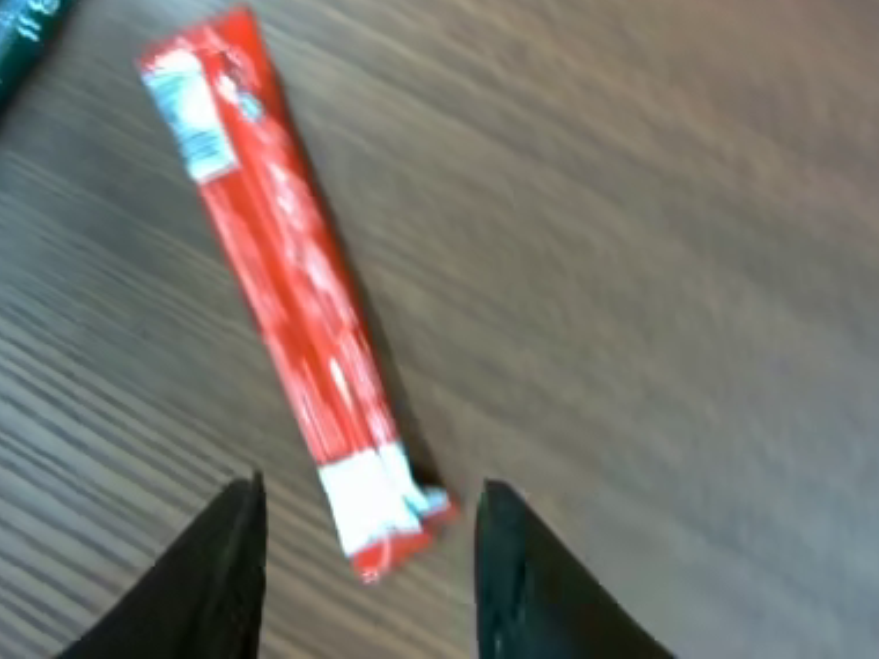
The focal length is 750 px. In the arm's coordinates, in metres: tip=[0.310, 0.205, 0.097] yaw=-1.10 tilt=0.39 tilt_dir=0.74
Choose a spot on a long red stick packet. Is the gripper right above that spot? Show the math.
Long red stick packet: at (209, 70)
Where the gripper would land: (415, 351)
Gap right in the picture ≈ -0.055 m
Gap up in the picture ≈ 0.074 m
Picture right, in the arm's axes = (cos(yaw), sin(yaw)) = (cos(-1.10), sin(-1.10)) = (0.454, -0.891)
Picture up, in the arm's axes = (-sin(yaw), cos(yaw)) = (0.891, 0.454)
Move = gap right × picture right + gap up × picture up = -0.055 × (0.454, -0.891) + 0.074 × (0.891, 0.454) = (0.041, 0.083) m
Goal = tip + move = (0.310, 0.205) + (0.041, 0.083) = (0.351, 0.288) m
Length of the move = √(0.041² + 0.083²) = 0.093 m
Lined up (within 0.02 m)? 0.093 ≥ 0.02, so no
